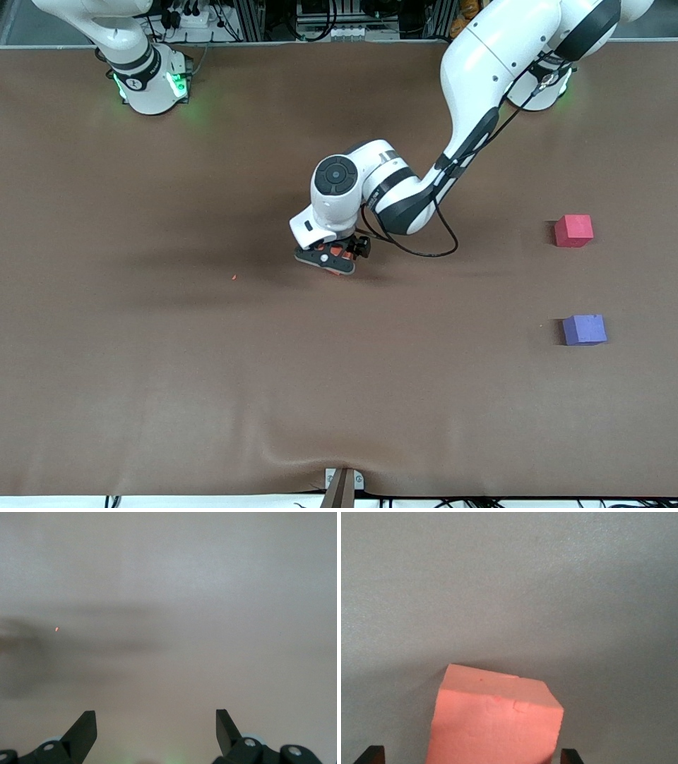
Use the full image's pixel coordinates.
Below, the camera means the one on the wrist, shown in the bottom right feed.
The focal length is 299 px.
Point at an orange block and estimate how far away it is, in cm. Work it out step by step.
Position in the image: (489, 746)
Opposite edges: (431, 732), (552, 757)
Size in the image = √((552 − 431)² + (757 − 732)²) = 124 px
Actual size ≈ 5.7 cm
Depth = focal length × actual size / size in the image = 299 × 5.7 / 124 = 13.7 cm
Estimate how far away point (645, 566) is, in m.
0.183
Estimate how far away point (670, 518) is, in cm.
17.9
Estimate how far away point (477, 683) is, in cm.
15.5
